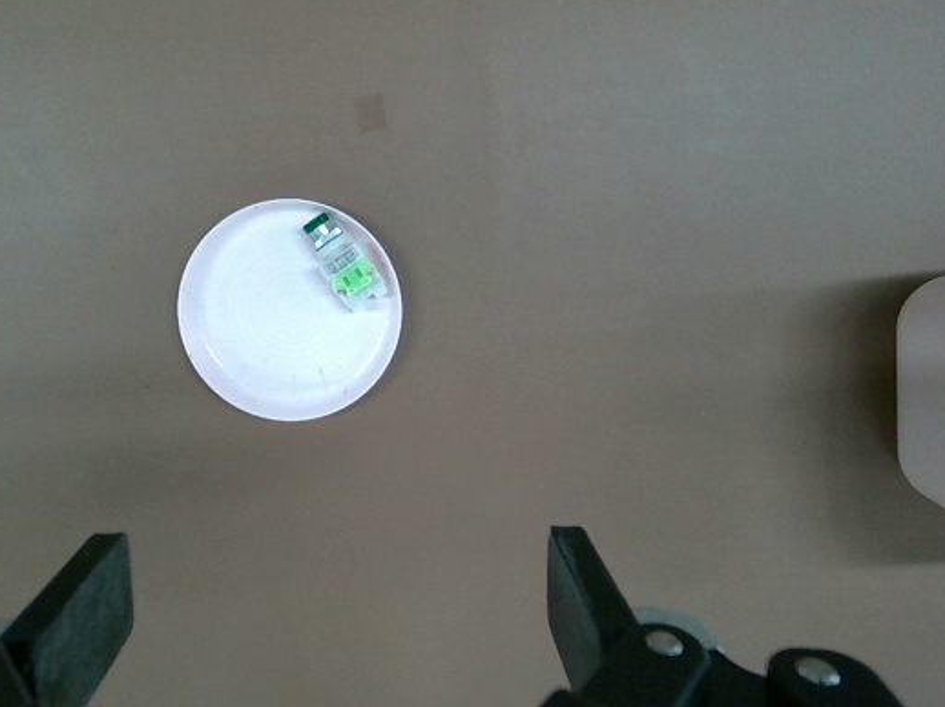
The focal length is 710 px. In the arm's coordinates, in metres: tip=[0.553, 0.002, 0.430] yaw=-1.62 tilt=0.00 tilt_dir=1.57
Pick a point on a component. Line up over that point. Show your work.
Component: pixel (340, 261)
Where the gripper would land: (378, 306)
Error right in the picture ≈ -0.030 m
Error up in the picture ≈ 0.040 m
Picture right, in the arm's axes = (cos(yaw), sin(yaw)) = (cos(-1.62), sin(-1.62)) = (-0.049, -0.999)
Picture up, in the arm's axes = (-sin(yaw), cos(yaw)) = (0.999, -0.049)
Move = error right × picture right + error up × picture up = -0.030 × (-0.049, -0.999) + 0.040 × (0.999, -0.049) = (0.041, 0.028) m
Goal = tip + move = (0.553, 0.002) + (0.041, 0.028) = (0.594, 0.030) m
Distance to move = √(0.041² + 0.028²) = 0.050 m
Already lined up (within 0.02 m)? 0.050 ≥ 0.02, so no
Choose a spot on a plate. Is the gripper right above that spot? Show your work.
Plate: pixel (263, 334)
Where the gripper would land: (378, 306)
Error right in the picture ≈ -0.098 m
Error up in the picture ≈ -0.022 m
Picture right, in the arm's axes = (cos(yaw), sin(yaw)) = (cos(-1.62), sin(-1.62)) = (-0.049, -0.999)
Picture up, in the arm's axes = (-sin(yaw), cos(yaw)) = (0.999, -0.049)
Move = error right × picture right + error up × picture up = -0.098 × (-0.049, -0.999) + (-0.022) × (0.999, -0.049) = (-0.017, 0.099) m
Goal = tip + move = (0.553, 0.002) + (-0.017, 0.099) = (0.536, 0.101) m
Distance to move = √((-0.017)² + 0.099²) = 0.100 m
Lined up (within 0.02 m)? 0.100 ≥ 0.02, so no
